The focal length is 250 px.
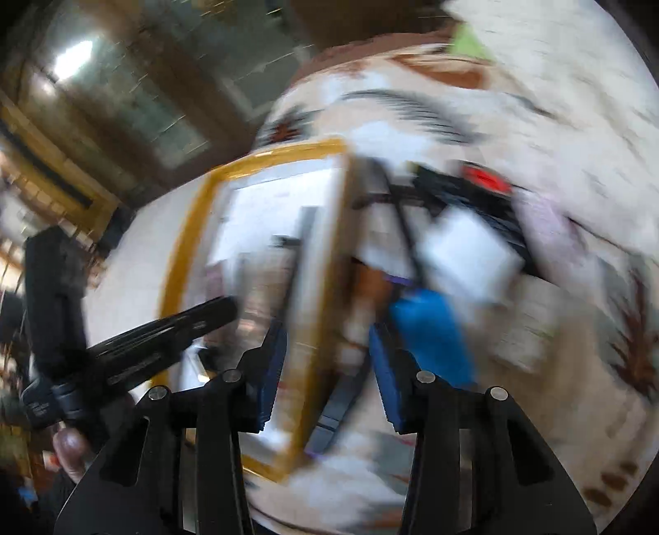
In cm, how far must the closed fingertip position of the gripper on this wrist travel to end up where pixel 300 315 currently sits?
7.9

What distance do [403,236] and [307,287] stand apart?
9.0 cm

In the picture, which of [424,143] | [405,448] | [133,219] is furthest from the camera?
[133,219]

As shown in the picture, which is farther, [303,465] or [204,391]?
[303,465]

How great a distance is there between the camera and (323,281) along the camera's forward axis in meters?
0.167

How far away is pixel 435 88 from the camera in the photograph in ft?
0.839

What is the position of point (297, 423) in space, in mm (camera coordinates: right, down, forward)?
(-19, 98, 140)

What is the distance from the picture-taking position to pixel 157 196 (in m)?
1.656

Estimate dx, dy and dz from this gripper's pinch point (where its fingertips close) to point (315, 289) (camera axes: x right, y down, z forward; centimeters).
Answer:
(-0.9, -2.3, 3.6)

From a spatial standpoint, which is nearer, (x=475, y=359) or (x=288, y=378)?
(x=475, y=359)

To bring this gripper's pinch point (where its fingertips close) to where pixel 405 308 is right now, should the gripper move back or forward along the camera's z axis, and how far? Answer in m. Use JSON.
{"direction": "forward", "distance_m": 0.037}

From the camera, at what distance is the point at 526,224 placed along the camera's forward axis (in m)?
0.148

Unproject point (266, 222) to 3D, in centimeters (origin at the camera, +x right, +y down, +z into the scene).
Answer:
(-6.6, -5.1, 26.8)

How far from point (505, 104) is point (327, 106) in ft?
0.833

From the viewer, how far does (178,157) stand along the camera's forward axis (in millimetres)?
1277

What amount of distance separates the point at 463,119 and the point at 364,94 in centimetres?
16.1

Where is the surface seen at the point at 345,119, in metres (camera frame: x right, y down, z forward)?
(0.024, -0.196, 0.292)

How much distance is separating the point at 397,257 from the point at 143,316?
56.00 inches

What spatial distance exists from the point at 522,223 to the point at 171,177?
188.9cm

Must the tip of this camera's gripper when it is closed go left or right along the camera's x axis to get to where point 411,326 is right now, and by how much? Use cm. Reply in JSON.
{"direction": "right", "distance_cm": 5.5}

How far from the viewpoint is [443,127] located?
226mm

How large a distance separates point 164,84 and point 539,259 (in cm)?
148.7

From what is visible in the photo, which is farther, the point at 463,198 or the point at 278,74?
the point at 278,74

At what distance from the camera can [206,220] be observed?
0.282 m

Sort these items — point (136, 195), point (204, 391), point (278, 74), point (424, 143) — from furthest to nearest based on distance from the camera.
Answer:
point (136, 195), point (278, 74), point (424, 143), point (204, 391)

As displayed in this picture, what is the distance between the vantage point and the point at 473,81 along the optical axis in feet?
0.750

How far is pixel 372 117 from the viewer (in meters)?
0.274
